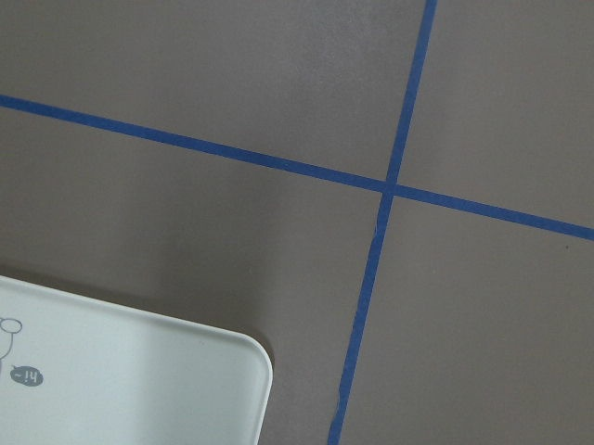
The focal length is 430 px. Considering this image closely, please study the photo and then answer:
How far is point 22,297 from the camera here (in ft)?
1.202

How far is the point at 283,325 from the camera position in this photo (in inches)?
14.64

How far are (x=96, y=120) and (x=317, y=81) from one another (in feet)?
0.647

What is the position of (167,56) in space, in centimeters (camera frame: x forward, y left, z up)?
(37.8, 11.5, 14.6)

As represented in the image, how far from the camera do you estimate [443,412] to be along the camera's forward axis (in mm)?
371

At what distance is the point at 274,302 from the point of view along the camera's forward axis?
372 mm

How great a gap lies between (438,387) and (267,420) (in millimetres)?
151

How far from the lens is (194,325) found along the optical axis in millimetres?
365

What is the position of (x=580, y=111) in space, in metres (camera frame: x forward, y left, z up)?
(0.379, -0.252, 0.097)

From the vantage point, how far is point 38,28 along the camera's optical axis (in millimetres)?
378

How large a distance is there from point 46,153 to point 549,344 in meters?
0.471

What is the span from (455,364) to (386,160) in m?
0.188

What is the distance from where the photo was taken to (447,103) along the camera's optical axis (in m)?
0.378

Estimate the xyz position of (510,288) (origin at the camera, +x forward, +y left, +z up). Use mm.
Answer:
(374, -186, -59)

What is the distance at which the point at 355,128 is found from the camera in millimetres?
377

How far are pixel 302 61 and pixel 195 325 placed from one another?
0.249m

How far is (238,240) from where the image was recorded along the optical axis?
1.226 ft

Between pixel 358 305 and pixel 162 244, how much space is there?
0.586ft
